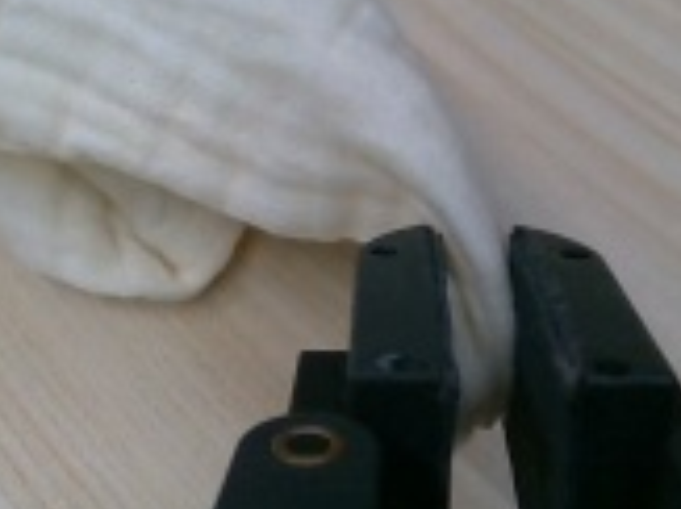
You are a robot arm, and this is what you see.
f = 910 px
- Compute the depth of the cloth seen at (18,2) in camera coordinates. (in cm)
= 11.0
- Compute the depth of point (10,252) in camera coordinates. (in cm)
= 15.5
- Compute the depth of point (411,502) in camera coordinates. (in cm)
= 7.3
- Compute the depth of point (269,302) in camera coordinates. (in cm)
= 14.6
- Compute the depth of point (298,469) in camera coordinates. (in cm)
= 6.6
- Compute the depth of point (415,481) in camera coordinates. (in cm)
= 7.3
